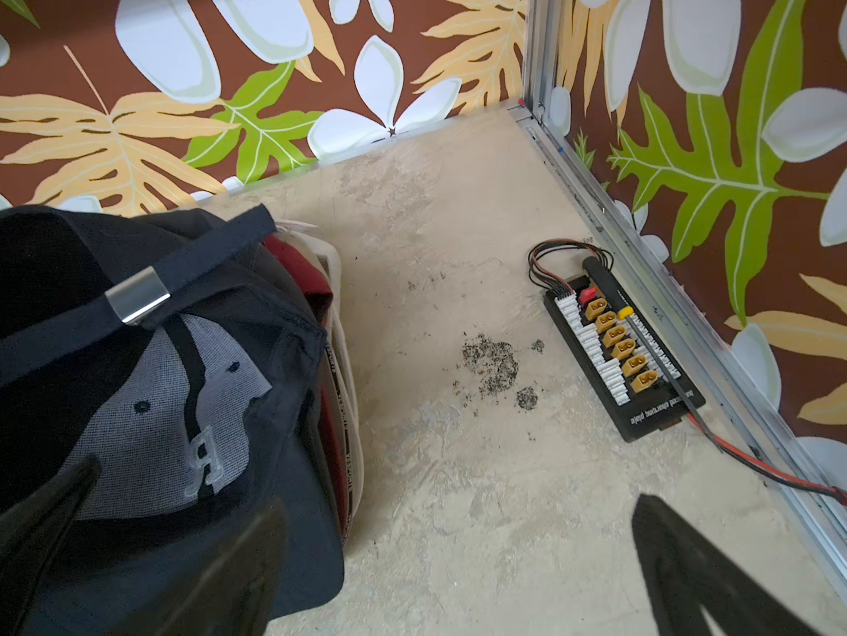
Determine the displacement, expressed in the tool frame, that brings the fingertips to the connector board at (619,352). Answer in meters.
Right 0.133 meters; down 0.070 meters; forward 0.193 meters
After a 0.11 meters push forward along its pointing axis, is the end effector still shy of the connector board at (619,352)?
Yes
